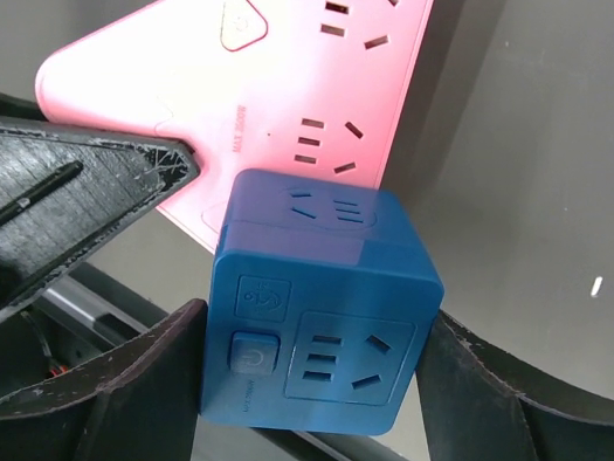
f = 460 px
From the lens, the spot at (88, 410) is about 2.7 in away.
The distance of the light pink socket at (255, 68) from the spot at (387, 87) is about 1.7 in.
The light pink socket at (255, 68) has a depth from the camera of 6.0 in.
